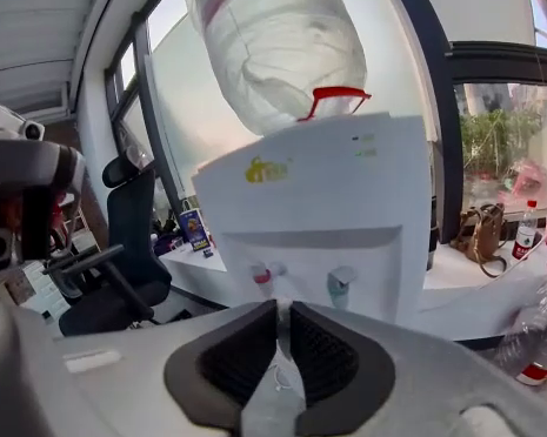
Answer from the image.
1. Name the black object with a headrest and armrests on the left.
An office chair.
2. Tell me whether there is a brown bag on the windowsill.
Yes, a brown bag is sitting on the windowsill.
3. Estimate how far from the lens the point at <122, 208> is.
About 83.4 centimetres.
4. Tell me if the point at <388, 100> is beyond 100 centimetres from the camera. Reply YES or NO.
NO.
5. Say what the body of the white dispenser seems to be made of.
It seems to be made of plastic.
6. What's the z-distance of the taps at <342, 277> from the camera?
About 18.6 centimetres.
